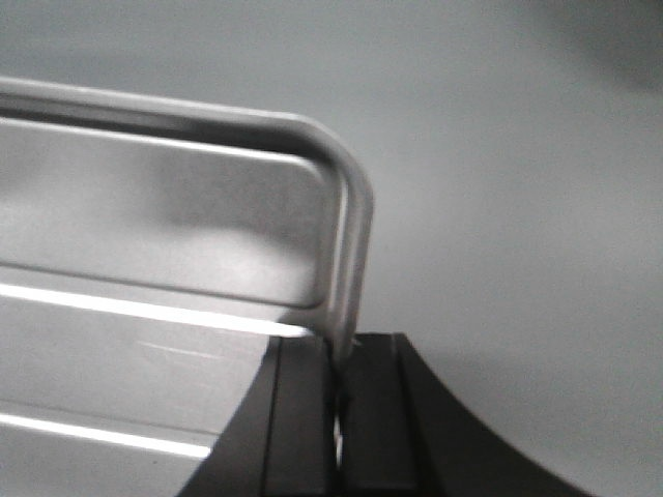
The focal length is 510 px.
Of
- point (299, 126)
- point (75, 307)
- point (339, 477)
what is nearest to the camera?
point (339, 477)

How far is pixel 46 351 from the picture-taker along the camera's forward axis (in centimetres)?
13.9

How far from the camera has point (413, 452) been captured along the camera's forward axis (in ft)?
0.259

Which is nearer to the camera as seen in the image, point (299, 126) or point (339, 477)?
point (339, 477)

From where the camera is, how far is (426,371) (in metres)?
0.098

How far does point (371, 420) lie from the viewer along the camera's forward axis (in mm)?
86

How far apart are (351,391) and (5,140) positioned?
0.325 ft

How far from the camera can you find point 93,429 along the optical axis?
147 mm

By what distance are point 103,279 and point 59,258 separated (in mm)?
12

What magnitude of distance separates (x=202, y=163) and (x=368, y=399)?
0.201ft

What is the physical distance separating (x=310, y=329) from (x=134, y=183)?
5.3 cm

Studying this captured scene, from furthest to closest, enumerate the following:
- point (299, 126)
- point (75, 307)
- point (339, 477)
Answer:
point (75, 307)
point (299, 126)
point (339, 477)

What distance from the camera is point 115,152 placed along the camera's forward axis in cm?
11.6

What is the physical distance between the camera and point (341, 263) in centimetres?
11.8

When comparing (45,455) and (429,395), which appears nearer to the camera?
(429,395)

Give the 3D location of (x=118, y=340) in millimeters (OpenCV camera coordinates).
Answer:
(-55, 29, 134)

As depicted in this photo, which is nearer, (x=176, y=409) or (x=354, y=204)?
(x=354, y=204)

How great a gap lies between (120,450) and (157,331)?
4.5cm

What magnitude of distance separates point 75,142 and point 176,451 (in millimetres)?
90

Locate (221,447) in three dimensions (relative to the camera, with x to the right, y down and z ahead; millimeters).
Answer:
(-16, 32, 75)

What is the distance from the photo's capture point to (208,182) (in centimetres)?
11.5

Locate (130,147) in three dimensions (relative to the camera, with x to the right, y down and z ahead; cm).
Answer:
(-4.5, -1.9, 11.5)

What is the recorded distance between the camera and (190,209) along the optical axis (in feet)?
0.388
